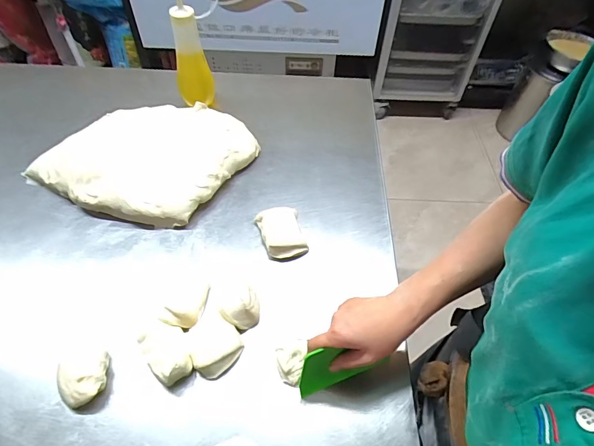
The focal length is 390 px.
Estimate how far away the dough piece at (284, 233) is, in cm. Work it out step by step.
Endpoints: (273, 207), (290, 258)
Real size ≈ 9.0 cm
Size in the image = √((290 - 273)² + (258 - 207)²) = 54 px
Distance from the camera = focal length × real size / size in the image = 390 × 9.0 / 54 = 65.0 cm
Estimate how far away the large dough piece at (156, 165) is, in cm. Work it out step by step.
Endpoints: (29, 164), (250, 162)
Real size ≈ 42.1 cm
Size in the image = √((250 - 29)² + (164 - 162)²) = 221 px
Distance from the camera = focal length × real size / size in the image = 390 × 42.1 / 221 = 74.3 cm
